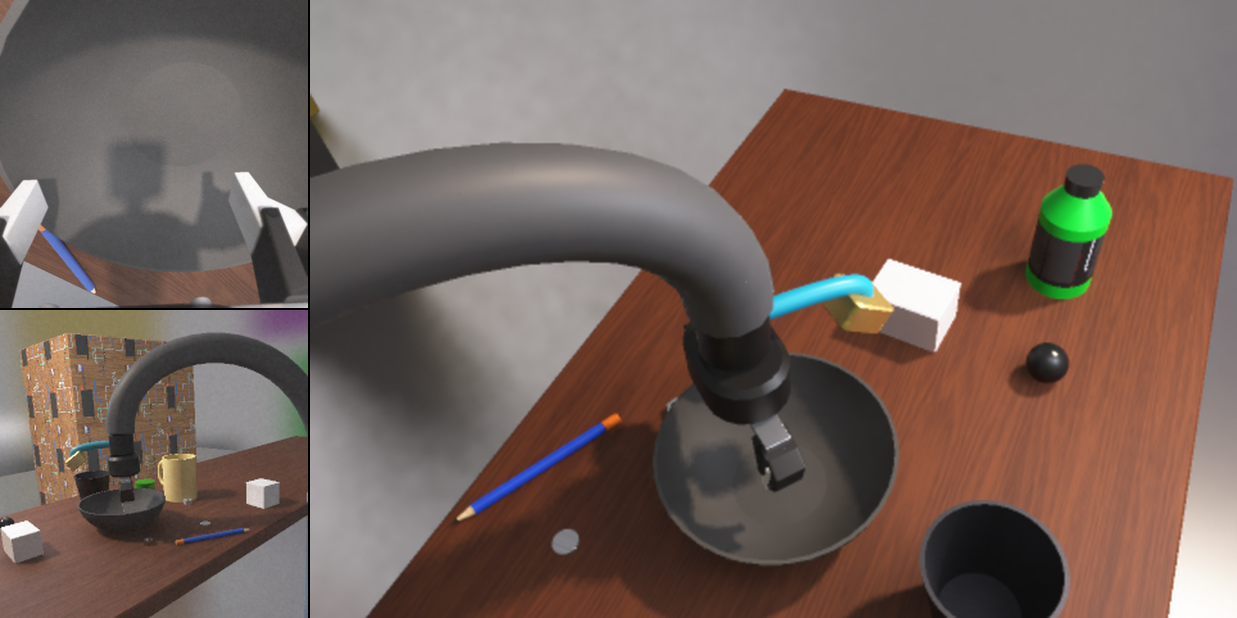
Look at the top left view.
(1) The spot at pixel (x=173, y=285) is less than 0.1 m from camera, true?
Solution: No
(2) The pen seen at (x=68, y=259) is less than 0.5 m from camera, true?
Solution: Yes
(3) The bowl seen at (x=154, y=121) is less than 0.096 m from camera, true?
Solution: No
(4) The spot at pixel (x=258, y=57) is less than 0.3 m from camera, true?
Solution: Yes
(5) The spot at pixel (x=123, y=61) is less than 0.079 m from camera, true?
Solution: No
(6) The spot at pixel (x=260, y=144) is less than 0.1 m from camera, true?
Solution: No
